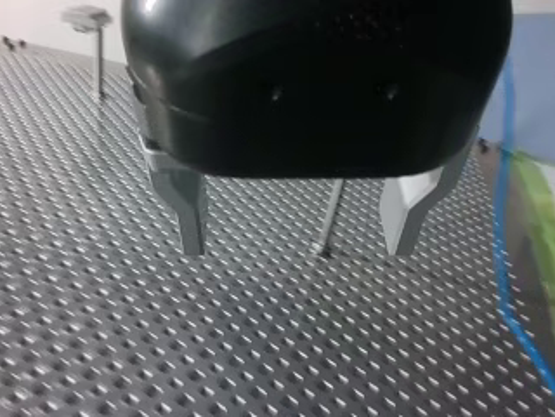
The thin metal post at pixel (330, 216) is at a depth of 18.0 inches.
Comparing point (281, 313) with point (108, 21), the object at greater depth is point (108, 21).
From where the picture was taken, point (411, 351) is about 15.0 inches away.
